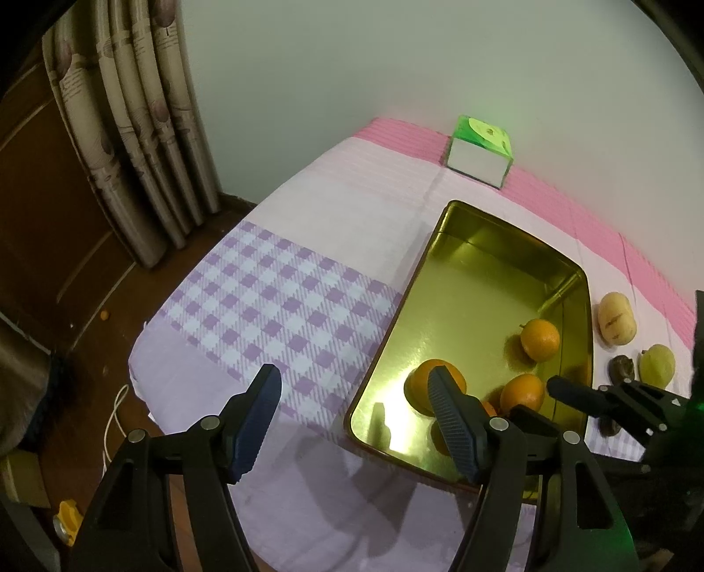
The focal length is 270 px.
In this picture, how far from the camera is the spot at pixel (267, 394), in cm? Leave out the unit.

9.4

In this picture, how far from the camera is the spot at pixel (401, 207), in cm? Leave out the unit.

29.5

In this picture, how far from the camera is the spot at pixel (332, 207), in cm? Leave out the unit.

28.7

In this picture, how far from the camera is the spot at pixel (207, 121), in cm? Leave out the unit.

65.7

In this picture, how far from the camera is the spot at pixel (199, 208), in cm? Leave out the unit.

88.1

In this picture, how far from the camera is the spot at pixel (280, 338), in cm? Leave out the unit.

20.5

